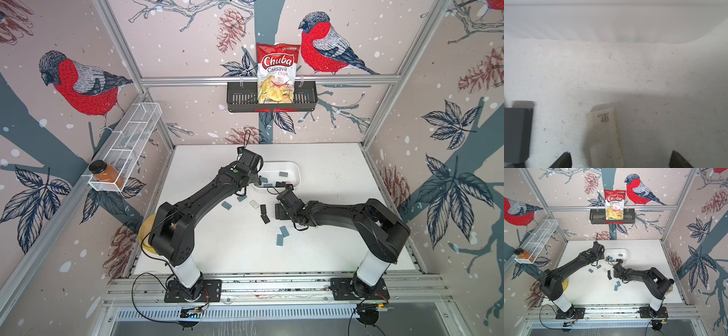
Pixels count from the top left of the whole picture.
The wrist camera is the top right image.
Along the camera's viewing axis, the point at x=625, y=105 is 11 cm out.
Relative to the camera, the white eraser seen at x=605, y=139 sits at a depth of 10 cm.
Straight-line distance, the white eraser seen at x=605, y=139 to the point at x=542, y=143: 6 cm.
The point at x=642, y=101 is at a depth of 11 cm.
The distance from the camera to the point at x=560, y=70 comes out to 13 cm.
